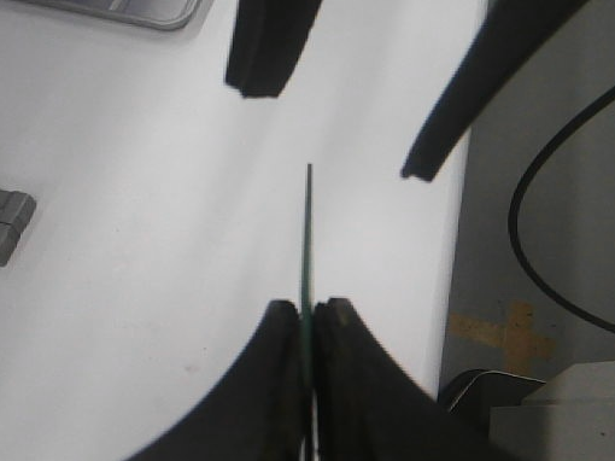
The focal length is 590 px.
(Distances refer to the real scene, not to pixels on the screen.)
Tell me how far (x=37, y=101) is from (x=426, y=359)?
0.26 meters

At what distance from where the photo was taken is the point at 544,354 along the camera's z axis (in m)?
1.04

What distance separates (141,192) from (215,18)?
0.14 metres

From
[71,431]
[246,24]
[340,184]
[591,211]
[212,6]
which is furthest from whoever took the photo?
[591,211]

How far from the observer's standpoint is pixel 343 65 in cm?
36.4

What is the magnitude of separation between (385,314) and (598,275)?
0.96m

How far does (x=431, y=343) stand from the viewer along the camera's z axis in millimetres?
284

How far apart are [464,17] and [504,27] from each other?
1.028 ft

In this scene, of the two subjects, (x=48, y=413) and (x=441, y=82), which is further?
(x=441, y=82)

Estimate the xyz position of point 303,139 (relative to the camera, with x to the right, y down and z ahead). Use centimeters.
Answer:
(-0.2, -5.2, 33.7)

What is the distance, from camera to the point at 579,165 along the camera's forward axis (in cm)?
122.6

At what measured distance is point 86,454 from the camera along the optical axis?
26.0 centimetres

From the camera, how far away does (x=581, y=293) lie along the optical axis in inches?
43.17

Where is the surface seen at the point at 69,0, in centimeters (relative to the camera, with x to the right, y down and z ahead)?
(-15.5, -15.0, 38.1)

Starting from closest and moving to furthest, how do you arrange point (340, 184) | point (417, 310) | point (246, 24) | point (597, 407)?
point (246, 24) < point (417, 310) < point (340, 184) < point (597, 407)

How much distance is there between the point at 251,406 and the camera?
81 mm

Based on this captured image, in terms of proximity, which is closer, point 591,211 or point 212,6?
point 212,6

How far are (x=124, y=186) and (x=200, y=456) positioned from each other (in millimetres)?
274

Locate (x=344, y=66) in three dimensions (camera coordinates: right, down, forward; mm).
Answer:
(23, -101, 363)

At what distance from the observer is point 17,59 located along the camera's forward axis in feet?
1.19

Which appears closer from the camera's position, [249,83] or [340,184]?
[249,83]

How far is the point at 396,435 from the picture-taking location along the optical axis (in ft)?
0.24

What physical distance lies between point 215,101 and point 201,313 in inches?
5.16
